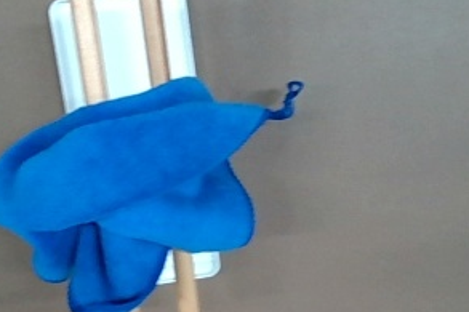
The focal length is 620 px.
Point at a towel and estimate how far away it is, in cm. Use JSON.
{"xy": [127, 181], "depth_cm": 36.9}
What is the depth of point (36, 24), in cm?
48.7
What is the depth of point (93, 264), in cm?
39.6
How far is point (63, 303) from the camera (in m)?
0.541
